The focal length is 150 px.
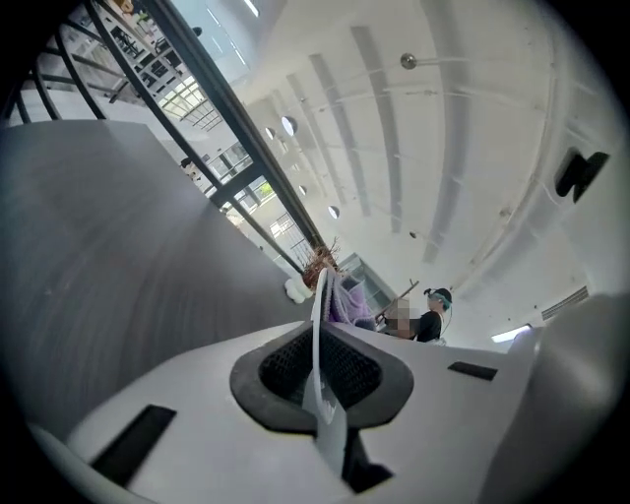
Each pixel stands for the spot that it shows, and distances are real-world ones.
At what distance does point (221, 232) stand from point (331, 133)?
5.565 m

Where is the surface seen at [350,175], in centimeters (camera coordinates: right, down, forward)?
(132.6, -272.0, 513.4)

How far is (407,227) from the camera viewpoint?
4355 millimetres

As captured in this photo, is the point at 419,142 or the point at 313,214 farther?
the point at 313,214

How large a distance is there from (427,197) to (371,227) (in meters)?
2.841

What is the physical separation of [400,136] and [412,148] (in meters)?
0.390

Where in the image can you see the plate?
[318, 316]

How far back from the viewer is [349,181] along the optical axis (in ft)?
17.900

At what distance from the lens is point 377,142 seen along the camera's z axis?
3.178 metres

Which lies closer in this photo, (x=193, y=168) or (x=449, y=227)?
(x=449, y=227)

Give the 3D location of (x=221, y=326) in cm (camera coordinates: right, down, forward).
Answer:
(-14.7, 12.3, 19.8)

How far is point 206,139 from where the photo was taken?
4750 mm

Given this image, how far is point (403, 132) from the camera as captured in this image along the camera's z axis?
238.8cm

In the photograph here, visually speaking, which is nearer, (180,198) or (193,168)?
(180,198)

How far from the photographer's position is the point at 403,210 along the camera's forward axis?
4.067 m

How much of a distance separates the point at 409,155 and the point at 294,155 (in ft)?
17.948

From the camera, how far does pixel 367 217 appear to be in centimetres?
601.6

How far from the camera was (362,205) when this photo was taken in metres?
5.869
